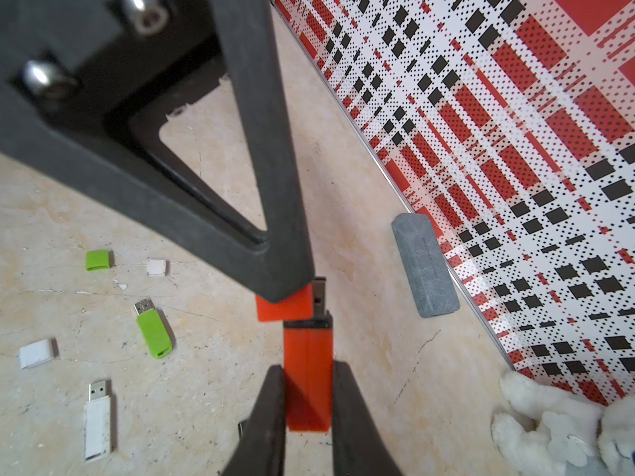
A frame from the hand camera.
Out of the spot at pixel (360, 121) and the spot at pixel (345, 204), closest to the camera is the spot at pixel (345, 204).
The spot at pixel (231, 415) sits 267 mm from the camera.
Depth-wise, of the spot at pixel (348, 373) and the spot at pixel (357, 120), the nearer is the spot at pixel (348, 373).
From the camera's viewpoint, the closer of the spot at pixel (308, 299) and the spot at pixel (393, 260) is the spot at pixel (308, 299).
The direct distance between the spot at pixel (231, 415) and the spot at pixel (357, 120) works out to 573 mm.
